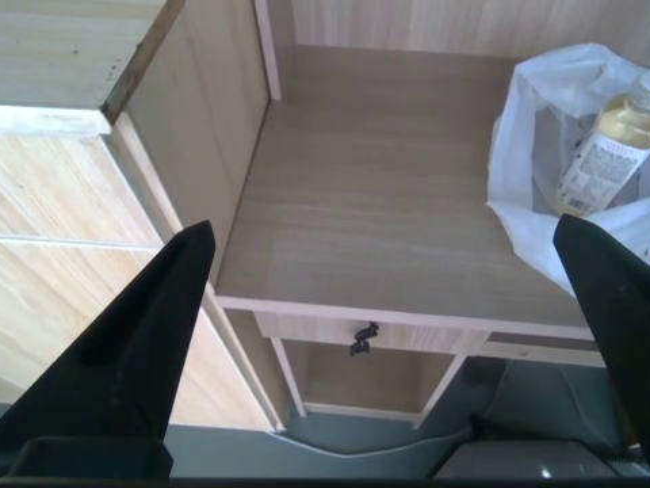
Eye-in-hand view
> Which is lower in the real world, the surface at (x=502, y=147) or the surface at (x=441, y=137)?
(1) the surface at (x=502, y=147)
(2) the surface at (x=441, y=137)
(2) the surface at (x=441, y=137)
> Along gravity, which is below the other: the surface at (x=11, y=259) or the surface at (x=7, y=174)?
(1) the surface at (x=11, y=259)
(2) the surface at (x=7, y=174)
(1) the surface at (x=11, y=259)
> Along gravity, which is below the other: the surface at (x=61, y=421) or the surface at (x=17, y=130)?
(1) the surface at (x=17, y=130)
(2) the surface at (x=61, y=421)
(1) the surface at (x=17, y=130)
